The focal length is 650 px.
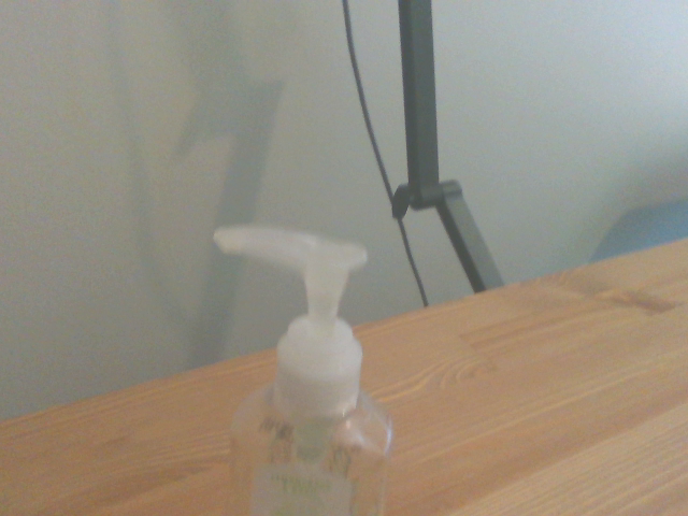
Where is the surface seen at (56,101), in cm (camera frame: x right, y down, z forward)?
(-25.0, -14.4, 57.6)

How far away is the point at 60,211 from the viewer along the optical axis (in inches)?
24.23

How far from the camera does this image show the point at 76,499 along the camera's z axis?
333 millimetres

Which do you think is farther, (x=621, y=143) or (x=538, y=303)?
(x=621, y=143)

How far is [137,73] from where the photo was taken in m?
0.606

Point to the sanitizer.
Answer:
[312,420]

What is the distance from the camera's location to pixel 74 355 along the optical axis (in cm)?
69.0

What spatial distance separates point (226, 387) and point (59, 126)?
0.317 meters

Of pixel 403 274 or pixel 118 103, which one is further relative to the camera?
pixel 403 274

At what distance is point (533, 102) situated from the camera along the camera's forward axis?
0.860m

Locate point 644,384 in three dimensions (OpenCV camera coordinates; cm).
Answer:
(20.8, 8.1, 45.0)

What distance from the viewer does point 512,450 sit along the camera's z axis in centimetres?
38.2

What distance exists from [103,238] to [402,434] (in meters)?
0.403

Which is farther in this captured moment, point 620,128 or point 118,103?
point 620,128

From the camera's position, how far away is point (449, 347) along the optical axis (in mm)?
469

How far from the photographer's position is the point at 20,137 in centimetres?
57.0

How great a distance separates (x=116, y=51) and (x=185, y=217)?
17.8 centimetres

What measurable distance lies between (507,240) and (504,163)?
12.8cm
